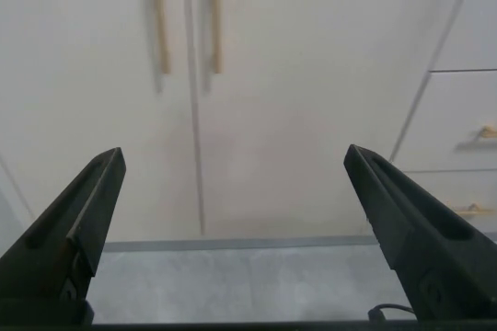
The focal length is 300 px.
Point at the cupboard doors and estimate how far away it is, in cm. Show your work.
Pixel: (290, 119)
Edges: (200, 118), (404, 118)
Apparent size = 404 − 200 = 204 px
Actual size ≈ 39.4 cm
Depth = focal length × actual size / apparent size = 300 × 39.4 / 204 = 57.9 cm
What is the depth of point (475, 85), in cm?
53.5
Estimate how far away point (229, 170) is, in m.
0.640
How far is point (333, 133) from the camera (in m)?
0.588
